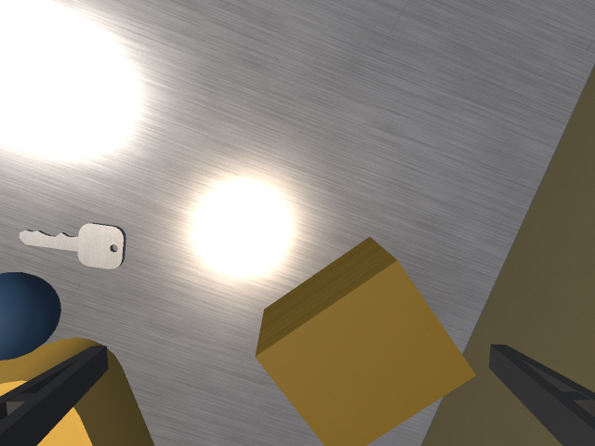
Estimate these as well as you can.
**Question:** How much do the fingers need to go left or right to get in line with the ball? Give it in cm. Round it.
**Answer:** My estimate is 12cm left.

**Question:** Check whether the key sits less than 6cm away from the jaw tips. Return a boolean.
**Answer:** false

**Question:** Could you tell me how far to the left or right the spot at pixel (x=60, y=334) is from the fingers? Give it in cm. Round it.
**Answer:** Probably 13cm left.

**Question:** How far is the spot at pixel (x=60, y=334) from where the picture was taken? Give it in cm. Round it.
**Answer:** 19cm, roughly.

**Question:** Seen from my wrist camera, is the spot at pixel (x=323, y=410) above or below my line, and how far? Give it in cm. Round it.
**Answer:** I'd say 4cm down.

